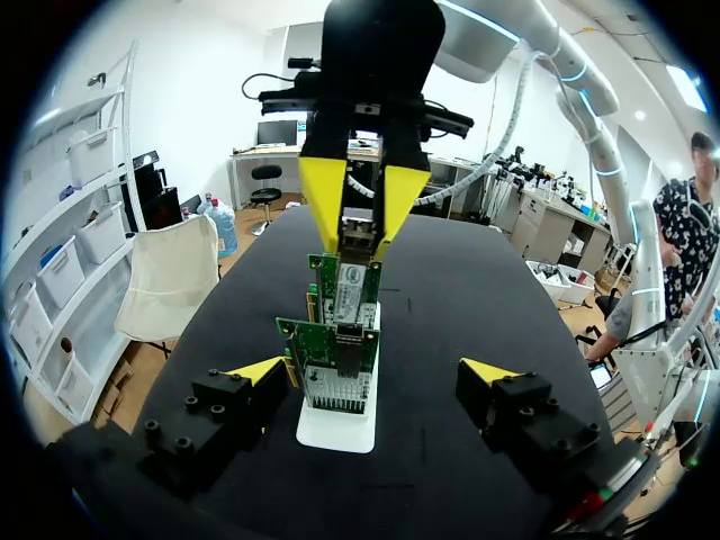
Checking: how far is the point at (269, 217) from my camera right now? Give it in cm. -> 236.9
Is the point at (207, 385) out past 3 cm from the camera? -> yes
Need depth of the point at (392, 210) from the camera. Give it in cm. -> 10.1
